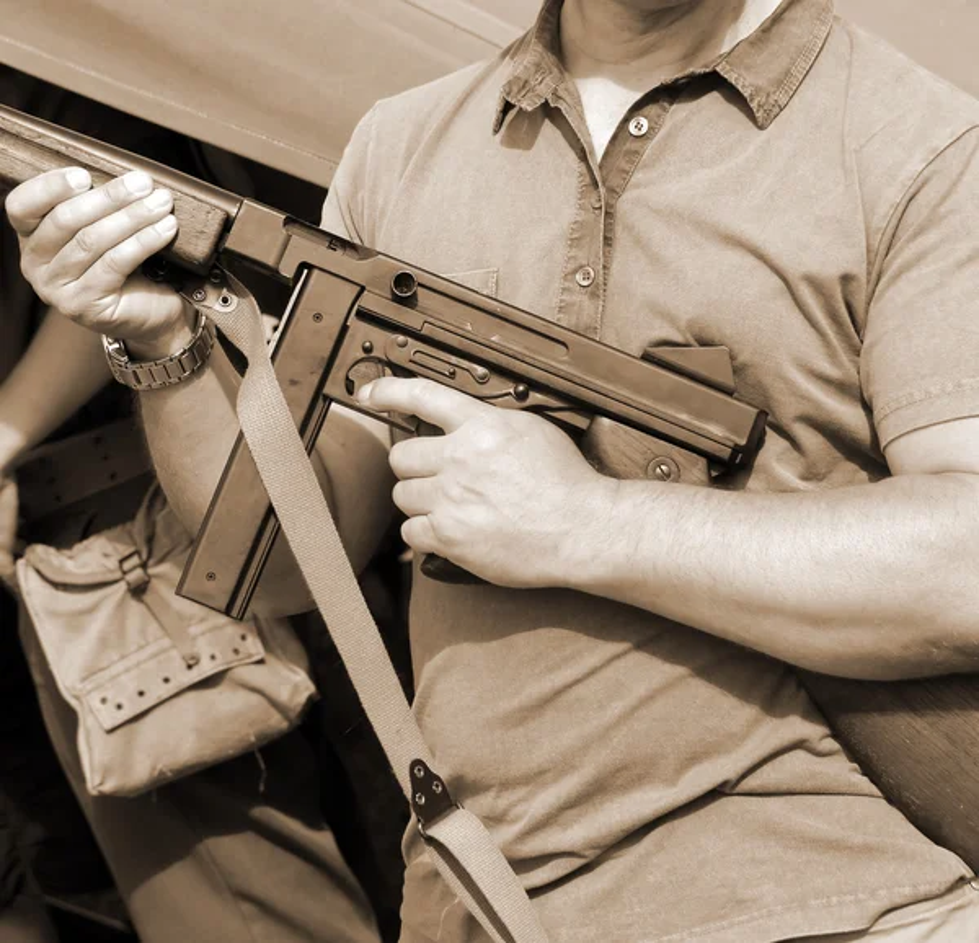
How much distance separates the camera from the wristwatch @ x=163, y=364?
Answer: 90.0 centimeters
Does the canvas pouch @ x=157, y=656 appear closer to the camera than the spot at pixel x=761, y=697 in this picture? (yes/no)
Answer: no
Could you estimate how far the pistol grip @ x=447, y=571 is from the camera?
Answer: 85.7 centimeters
Need depth of the gun receiver @ x=462, y=358 from the camera.
Answer: 85.6 centimeters
Find which of the spot at pixel x=173, y=380 and the spot at pixel x=792, y=562 lies farther from the camera.
Answer: the spot at pixel x=173, y=380
How far is the gun receiver @ x=462, y=358 located from the pistol grip @ x=447, y=571?
Answer: 11.3 centimeters
how far between the wristwatch @ x=163, y=364 and the canvas pouch @ x=157, y=656
Answer: 25.1 centimeters
distance camera the spot at pixel x=810, y=596
Answer: 77.5 centimeters
